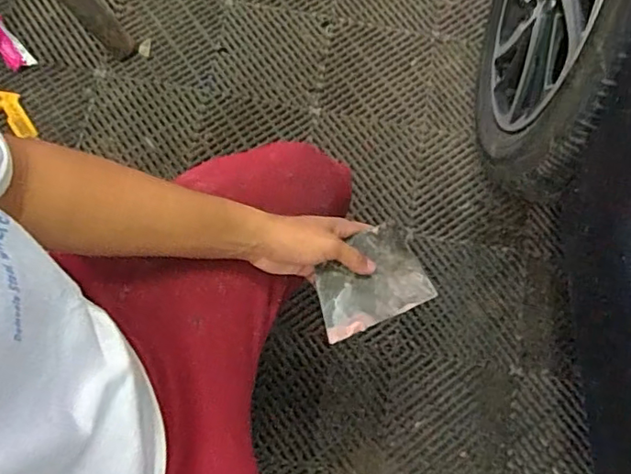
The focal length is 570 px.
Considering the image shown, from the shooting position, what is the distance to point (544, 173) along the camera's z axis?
717mm

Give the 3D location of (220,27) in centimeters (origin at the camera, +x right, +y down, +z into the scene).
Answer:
(-18.1, -40.0, 108.9)

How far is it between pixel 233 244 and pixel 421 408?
1.654 feet

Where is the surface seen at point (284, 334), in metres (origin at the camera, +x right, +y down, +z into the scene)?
(-0.051, 0.161, 0.943)

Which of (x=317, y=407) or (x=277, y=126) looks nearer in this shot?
(x=317, y=407)

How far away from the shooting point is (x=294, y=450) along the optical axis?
2.929ft

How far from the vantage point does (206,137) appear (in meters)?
1.03

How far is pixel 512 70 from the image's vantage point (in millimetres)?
909

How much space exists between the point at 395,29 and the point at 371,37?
0.05 metres

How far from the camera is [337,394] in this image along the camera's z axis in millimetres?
916

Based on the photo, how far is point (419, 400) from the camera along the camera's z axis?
0.92 m

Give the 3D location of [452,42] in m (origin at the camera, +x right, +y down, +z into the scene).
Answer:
(0.262, -0.372, 1.100)

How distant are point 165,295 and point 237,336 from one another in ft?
0.28

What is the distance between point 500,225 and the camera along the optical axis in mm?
1012

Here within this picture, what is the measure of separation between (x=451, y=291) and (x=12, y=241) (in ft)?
2.42

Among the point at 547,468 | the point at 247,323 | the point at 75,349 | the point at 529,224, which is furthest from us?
the point at 529,224

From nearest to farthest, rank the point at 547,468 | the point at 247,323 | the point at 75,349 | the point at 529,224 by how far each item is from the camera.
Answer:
the point at 75,349 < the point at 247,323 < the point at 547,468 < the point at 529,224

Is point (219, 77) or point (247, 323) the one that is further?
point (219, 77)

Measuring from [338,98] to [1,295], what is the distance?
2.666ft

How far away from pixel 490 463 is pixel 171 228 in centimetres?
66.2

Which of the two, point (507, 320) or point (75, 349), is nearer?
point (75, 349)

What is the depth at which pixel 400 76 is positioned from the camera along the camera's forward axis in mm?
1076

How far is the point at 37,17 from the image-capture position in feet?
3.44
